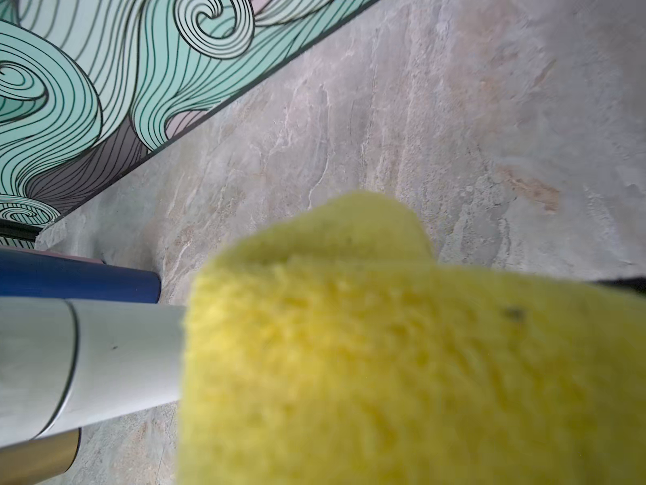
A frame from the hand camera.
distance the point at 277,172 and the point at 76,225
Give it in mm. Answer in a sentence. A string stretched from the point at 277,172 to the point at 76,225 would measure 511 millimetres.
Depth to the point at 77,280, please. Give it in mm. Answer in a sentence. The camera's distance to the point at 77,280 comes out to 359 millimetres.
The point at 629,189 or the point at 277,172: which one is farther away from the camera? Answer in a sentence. In terms of distance to the camera, between the point at 629,189 and the point at 277,172 the larger belongs to the point at 277,172.
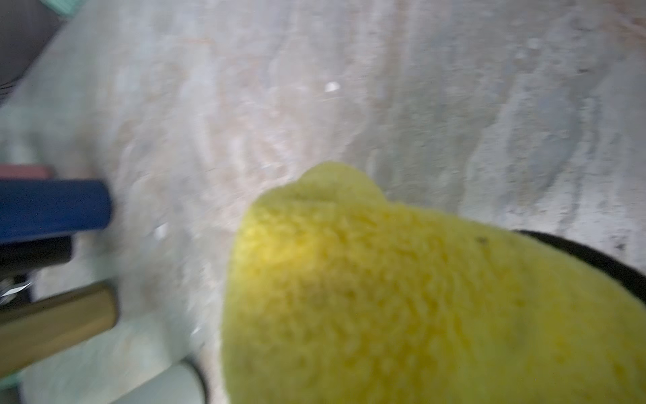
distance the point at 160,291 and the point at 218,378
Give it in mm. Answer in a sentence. A string stretched from the point at 160,291 to the point at 218,378 would measure 112 millimetres.
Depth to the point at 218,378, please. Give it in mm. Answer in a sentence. The camera's distance to the point at 218,378 comes out to 233 millimetres.
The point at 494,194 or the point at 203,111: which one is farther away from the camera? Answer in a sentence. In terms of distance to the camera, between the point at 494,194 and the point at 203,111 the larger belongs to the point at 203,111.
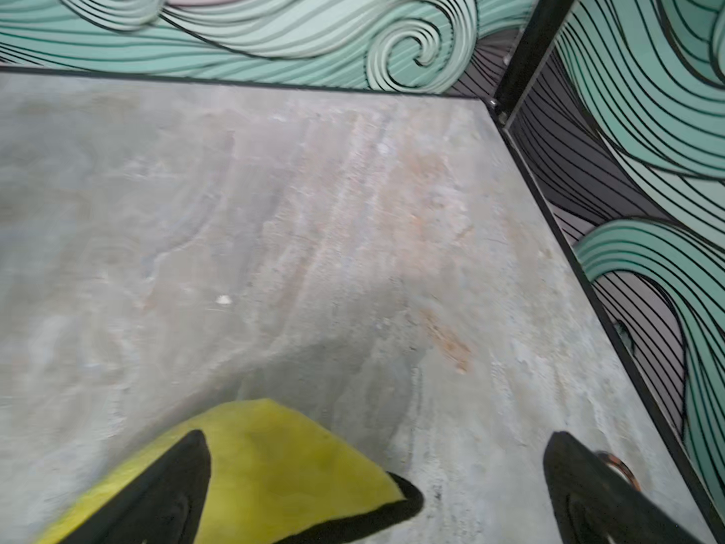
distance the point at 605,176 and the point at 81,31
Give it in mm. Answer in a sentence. A string stretched from the point at 605,176 to the point at 81,31 would measure 578 millimetres.
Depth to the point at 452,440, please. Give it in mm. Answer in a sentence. The camera's distance to the point at 452,440 comes out to 232 millimetres.
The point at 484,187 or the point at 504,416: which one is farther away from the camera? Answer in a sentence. In terms of distance to the camera, between the point at 484,187 and the point at 504,416 the larger belongs to the point at 484,187.
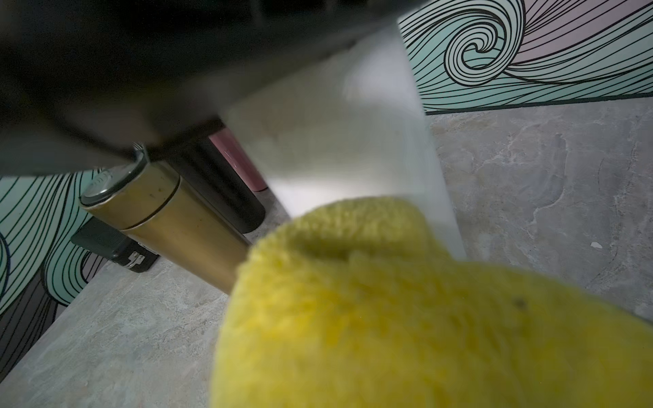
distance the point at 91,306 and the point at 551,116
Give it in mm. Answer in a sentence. A string stretched from the point at 91,306 to the point at 551,116 would measure 868 millimetres.
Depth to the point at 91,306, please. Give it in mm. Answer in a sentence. The camera's distance to the point at 91,306 comes out to 417 millimetres.
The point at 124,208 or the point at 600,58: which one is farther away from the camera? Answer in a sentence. In terms of distance to the camera, between the point at 124,208 and the point at 600,58 the larger belongs to the point at 600,58.
